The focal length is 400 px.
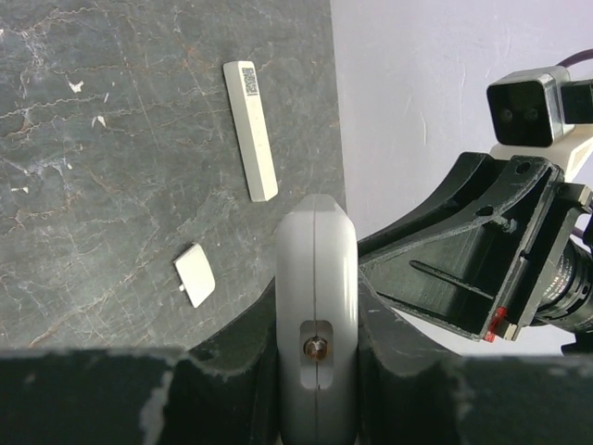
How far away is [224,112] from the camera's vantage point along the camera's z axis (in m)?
0.418

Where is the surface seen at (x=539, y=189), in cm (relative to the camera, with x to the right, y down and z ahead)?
(12.6, -1.7, 19.8)

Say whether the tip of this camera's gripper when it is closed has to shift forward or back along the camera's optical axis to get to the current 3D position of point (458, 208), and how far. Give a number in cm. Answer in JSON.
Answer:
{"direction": "forward", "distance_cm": 7.0}

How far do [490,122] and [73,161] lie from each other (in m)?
0.715

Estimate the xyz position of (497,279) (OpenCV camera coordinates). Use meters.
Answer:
(0.104, 0.030, 0.200)

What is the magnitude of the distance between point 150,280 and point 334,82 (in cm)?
59.6

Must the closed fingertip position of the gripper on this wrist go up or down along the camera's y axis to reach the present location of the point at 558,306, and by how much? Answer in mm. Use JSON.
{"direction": "down", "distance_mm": 32}

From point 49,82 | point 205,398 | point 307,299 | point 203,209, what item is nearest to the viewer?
point 205,398

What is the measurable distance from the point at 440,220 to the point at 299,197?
0.391m

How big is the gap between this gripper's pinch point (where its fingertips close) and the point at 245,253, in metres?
0.304

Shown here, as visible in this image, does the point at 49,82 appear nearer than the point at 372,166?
Yes

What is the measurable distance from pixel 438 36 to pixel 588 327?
663 millimetres

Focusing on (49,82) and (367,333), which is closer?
(367,333)

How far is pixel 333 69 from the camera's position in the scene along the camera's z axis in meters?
0.777

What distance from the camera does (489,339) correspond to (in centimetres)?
20.2

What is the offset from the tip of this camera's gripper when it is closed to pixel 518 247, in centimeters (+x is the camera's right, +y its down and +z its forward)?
(10.5, -0.6, 4.8)

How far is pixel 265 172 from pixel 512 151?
0.272 m

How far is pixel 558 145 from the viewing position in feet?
0.716

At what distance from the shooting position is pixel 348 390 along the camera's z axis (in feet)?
0.264

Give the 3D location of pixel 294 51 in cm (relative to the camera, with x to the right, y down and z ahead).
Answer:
(-0.3, -25.6, 60.0)

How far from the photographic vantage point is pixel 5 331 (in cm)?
21.9

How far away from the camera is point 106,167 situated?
0.924 feet

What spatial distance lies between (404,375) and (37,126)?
25.8 cm

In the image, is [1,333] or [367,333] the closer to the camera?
[367,333]

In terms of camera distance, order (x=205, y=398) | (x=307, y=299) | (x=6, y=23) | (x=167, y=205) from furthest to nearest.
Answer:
(x=167, y=205)
(x=6, y=23)
(x=307, y=299)
(x=205, y=398)

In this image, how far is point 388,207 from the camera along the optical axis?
0.830 meters

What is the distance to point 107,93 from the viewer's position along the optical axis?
0.286m
